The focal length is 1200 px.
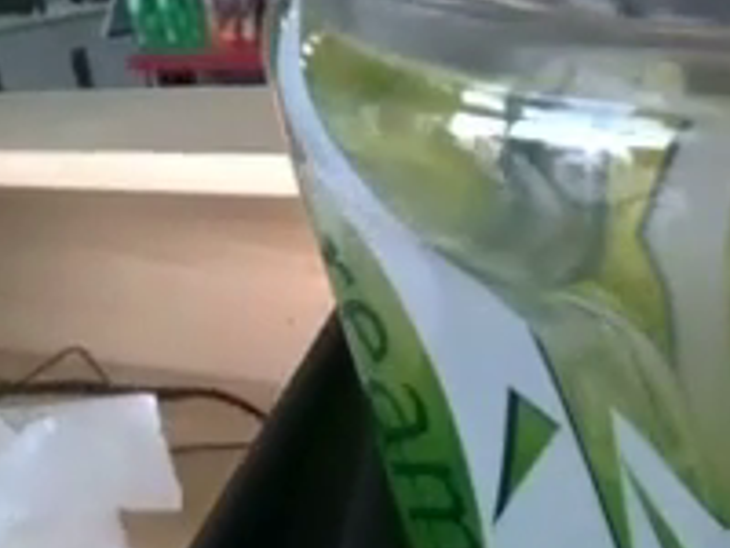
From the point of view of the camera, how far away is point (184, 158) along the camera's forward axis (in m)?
0.60

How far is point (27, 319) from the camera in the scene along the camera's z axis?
87.2 centimetres

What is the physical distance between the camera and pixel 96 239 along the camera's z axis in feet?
2.58

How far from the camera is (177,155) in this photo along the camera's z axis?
60.4 centimetres

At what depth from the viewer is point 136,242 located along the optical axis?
0.76 meters

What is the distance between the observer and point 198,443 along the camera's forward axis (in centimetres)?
68.9

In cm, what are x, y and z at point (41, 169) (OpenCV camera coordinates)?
(-16.2, -5.2, 66.9)

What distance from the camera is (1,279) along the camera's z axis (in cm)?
87.1

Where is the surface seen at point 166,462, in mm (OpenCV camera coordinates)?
(-79, 79, 517)

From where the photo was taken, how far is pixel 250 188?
57.5 centimetres

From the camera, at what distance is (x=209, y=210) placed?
71.4cm
